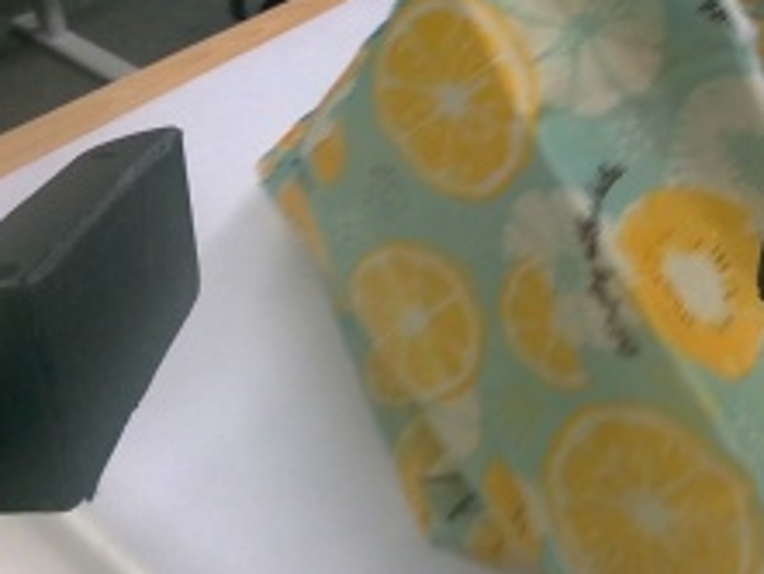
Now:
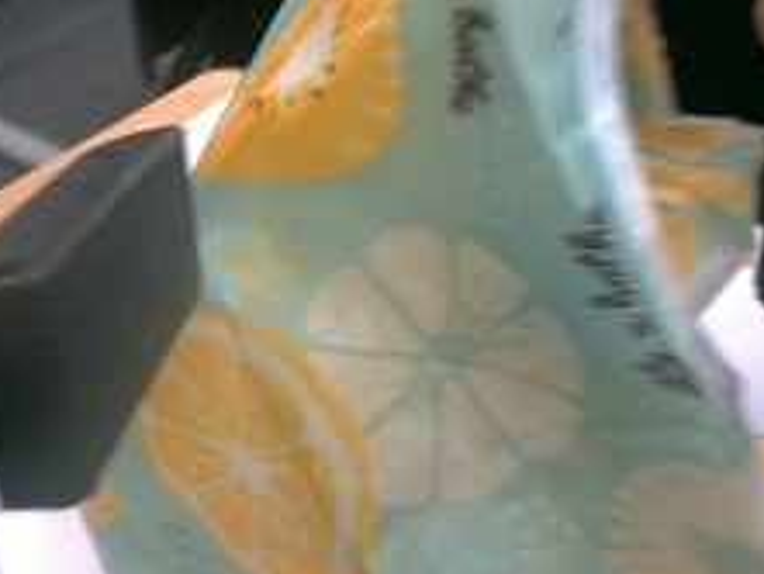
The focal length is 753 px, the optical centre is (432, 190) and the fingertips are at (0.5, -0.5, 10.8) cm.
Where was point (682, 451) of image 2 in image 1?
[721, 67]
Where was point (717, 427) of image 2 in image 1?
[742, 51]
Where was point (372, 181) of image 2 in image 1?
out of view
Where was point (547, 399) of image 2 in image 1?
[643, 52]
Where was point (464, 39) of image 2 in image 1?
out of view
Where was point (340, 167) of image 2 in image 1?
out of view
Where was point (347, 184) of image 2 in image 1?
out of view
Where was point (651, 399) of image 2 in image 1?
[705, 32]
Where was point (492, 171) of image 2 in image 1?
out of view
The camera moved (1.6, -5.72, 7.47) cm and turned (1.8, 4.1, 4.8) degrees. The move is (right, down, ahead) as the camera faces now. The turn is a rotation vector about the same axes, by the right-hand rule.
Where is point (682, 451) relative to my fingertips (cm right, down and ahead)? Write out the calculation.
In image 1: (721, 67)
Lens distortion: small
With the camera's turn undone = (721, 67) rotated by (-1.8, -4.1, -4.8) degrees = (650, 73)
Parallax in y = 73 - 451 = -378 px
Pixels from centre = 73 - 190 = -117 px
Depth = (focal length · move down - pixels from centre · move ahead) / parallax = (753 · (-5.72) - (-117) · 7.47) / (-378) = (-4307.16 - (-873.99)) / (-378) = -3433.17 / (-378) = 9.1 cm
Right of the camera = (x - centre x) · depth / focal length = (682 - 432) · 9.1 / 753 = 3.0 cm
Down from the camera = (y - centre y) · depth / focal length = (451 - 190) · 9.1 / 753 = 3.2 cm
Offset = (right, down, depth) - fingertips = (3.0, 3.2, 9.1) - (0.5, -0.5, 10.8) = (2.5, 3.7, -1.7) cm
If I closed now, would that point be between the fingertips? no
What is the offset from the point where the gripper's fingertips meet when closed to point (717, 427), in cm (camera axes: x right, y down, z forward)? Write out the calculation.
In image 1: (742, 51)
Lens distortion: small
With the camera's turn undone = (742, 51) rotated by (-1.8, -4.1, -4.8) degrees = (668, 56)
Parallax in y = 56 - 427 = -371 px
Pixels from centre = 56 - 190 = -134 px
Depth = (focal length · move down - pixels from centre · move ahead) / parallax = (753 · (-5.72) - (-134) · 7.47) / (-371) = (-4307.16 - (-1000.98)) / (-371) = -3306.18 / (-371) = 8.9 cm
Right of the camera = (x - centre x) · depth / focal length = (717 - 432) · 8.9 / 753 = 3.4 cm
Down from the camera = (y - centre y) · depth / focal length = (427 - 190) · 8.9 / 753 = 2.8 cm
Offset = (right, down, depth) - fingertips = (3.4, 2.8, 8.9) - (0.5, -0.5, 10.8) = (2.9, 3.3, -1.9) cm
If I closed now, would that point be between the fingertips? no
